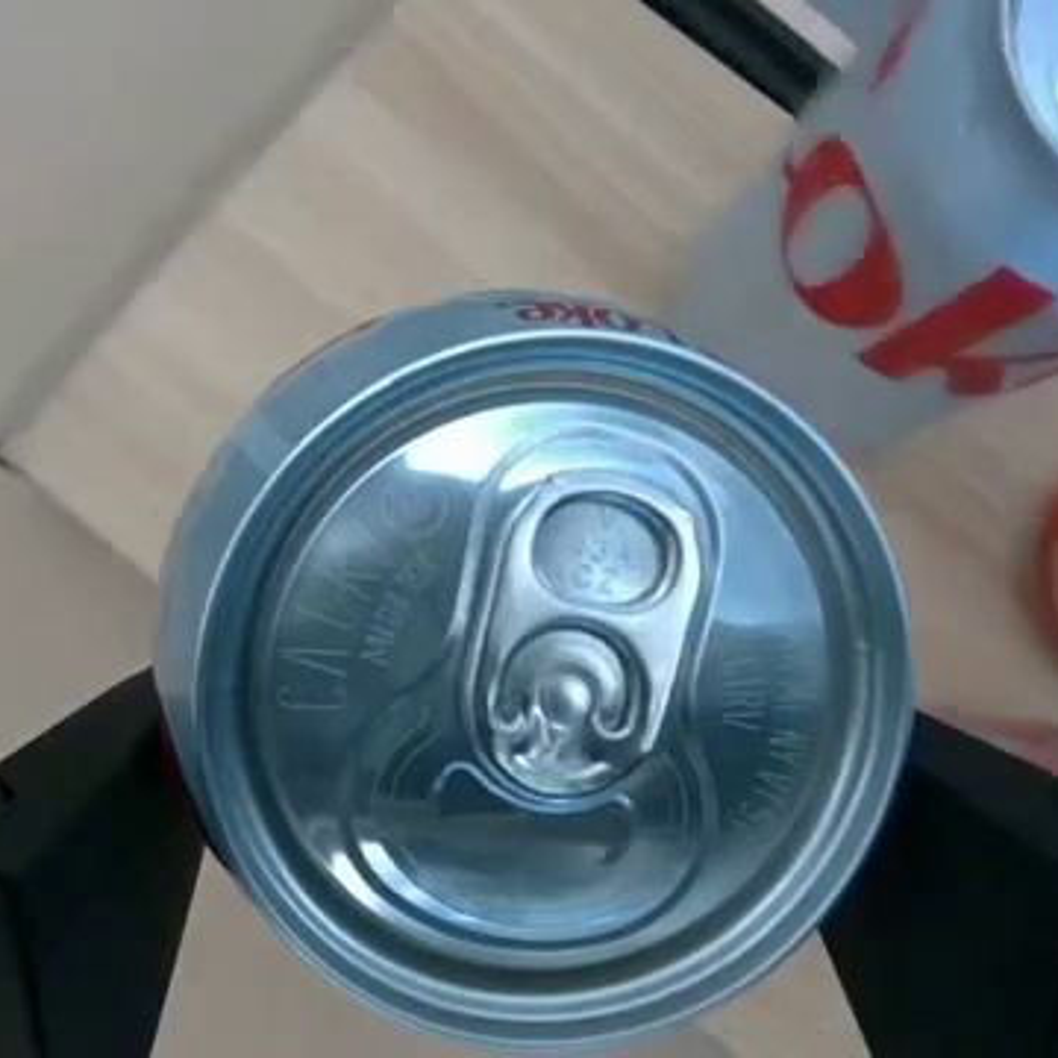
Operator: What's the actual width across the silver-topped can at (533,665) (inches)?
Robot: 2.5 inches or so.
Operator: I'm trying to figure out if the white can at (1044,189) or the silver-topped can at (533,665) is closer to the camera. Which?
Robot: That would be the silver-topped can.
Operator: Roughly how far is the silver-topped can at (533,665) from the white can at (1044,189) in the actual scene (inches)?
Robot: Roughly 3.7 inches.
